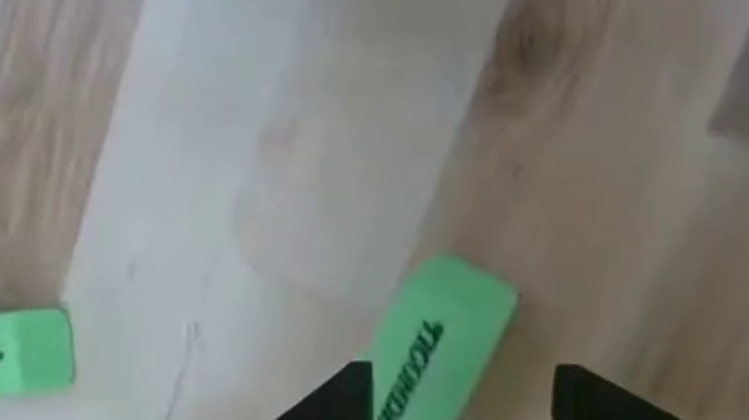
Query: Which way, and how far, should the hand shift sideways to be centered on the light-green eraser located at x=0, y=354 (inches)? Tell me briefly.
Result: Approximately 4.5 inches left.
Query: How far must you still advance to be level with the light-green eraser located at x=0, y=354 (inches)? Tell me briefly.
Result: Something like 1.6 inches.
